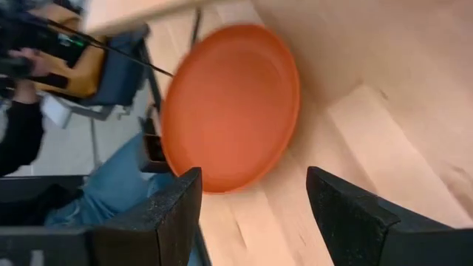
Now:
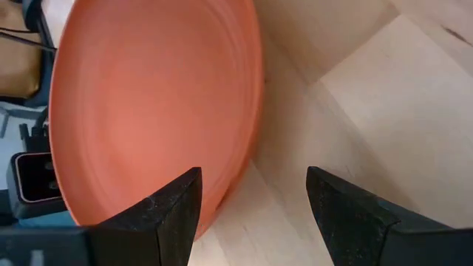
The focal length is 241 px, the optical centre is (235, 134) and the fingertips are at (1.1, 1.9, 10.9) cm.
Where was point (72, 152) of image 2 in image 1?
[173, 135]
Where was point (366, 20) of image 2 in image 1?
[351, 82]
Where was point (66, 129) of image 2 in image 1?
[170, 121]
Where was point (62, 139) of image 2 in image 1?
[169, 126]
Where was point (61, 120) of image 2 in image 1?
[170, 114]
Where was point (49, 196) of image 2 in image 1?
[161, 160]
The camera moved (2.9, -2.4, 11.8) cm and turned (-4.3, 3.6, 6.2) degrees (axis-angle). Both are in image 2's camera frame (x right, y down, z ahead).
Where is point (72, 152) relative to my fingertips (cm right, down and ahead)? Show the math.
Same point in image 1: (173, 135)
Lens distortion: small
Corrected for the turn = (173, 135) rotated by (4.3, -3.6, -6.2) degrees = (156, 124)
Shift in x = 156 - 72 = 84 px
Pixels from centre = 156 - 235 = -79 px
Depth = (focal length * move right - pixels from centre * move ahead) / shift = (241 * 2.9 - (-79) * 11.8) / 84 = (698.9 - (-932.2)) / 84 = 1631.1 / 84 = 19.4 cm
Right of the camera = (x - centre x) * depth / focal length = (72 - 235) * 19.4 / 241 = -13.1 cm
Down from the camera = (y - centre y) * depth / focal length = (152 - 134) * 19.4 / 241 = 1.4 cm
Offset = (right, down, depth) - fingertips = (-13.1, 1.4, 19.4) - (1.1, 1.9, 10.9) = (-14.2, -0.5, 8.5) cm
Between the fingers? no
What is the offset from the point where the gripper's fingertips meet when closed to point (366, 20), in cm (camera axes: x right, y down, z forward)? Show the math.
Same point in image 1: (351, 82)
Lens distortion: small
Corrected for the turn = (351, 82) rotated by (4.3, -3.6, -6.2) degrees = (328, 53)
Shift in x = 328 - 366 = -38 px
Pixels from centre = 328 - 235 = 93 px
Depth = (focal length * move right - pixels from centre * move ahead) / shift = (241 * 2.9 - 93 * 11.8) / (-38) = (698.9 - 1097.4) / (-38) = -398.5 / (-38) = 10.5 cm
Right of the camera ≈ 5.8 cm
Down from the camera ≈ -5.1 cm
Offset = (right, down, depth) - fingertips = (5.8, -5.1, 10.5) - (1.1, 1.9, 10.9) = (4.7, -7.0, -0.4) cm
Between the fingers? no
